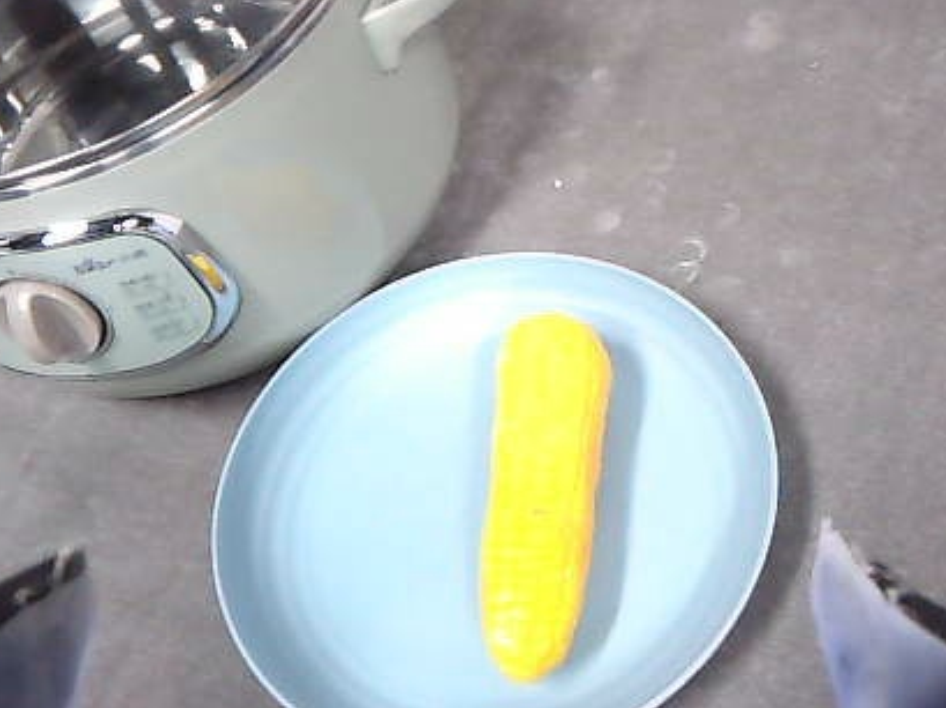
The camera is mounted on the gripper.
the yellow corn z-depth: 13.3 inches
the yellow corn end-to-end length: 5.1 inches
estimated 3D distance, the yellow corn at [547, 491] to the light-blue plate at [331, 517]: 3.8 inches
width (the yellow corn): 1.4 inches
